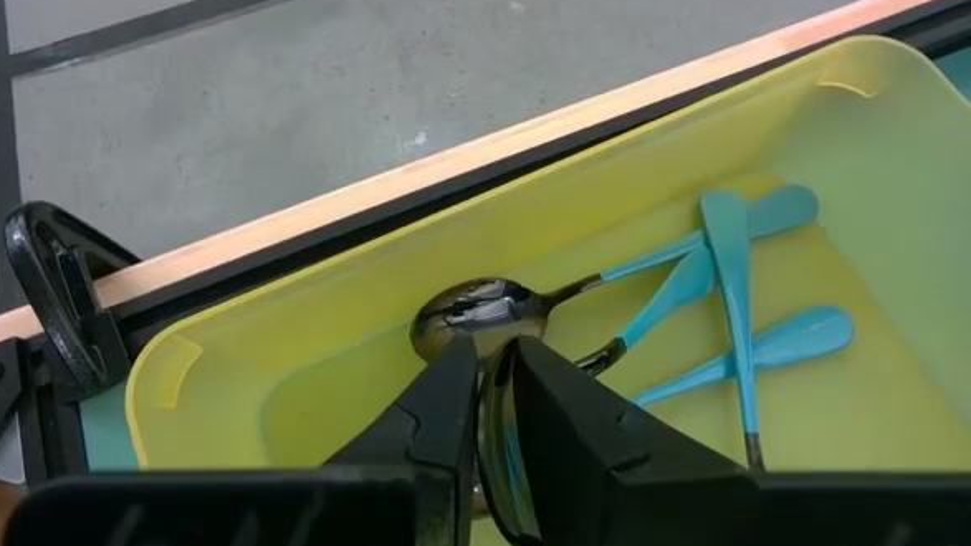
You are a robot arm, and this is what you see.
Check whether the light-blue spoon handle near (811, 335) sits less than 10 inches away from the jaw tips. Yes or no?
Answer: Yes
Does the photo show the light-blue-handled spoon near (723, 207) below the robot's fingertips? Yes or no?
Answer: No.
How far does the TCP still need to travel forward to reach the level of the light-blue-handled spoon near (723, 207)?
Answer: Estimated 4.4 inches.
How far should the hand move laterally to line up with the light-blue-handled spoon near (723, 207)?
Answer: Maybe 4.0 inches to the right.
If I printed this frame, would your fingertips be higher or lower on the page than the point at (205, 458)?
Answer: In the frame, the fingertips appear higher than the point at (205, 458).
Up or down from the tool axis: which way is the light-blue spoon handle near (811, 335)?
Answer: Move down.
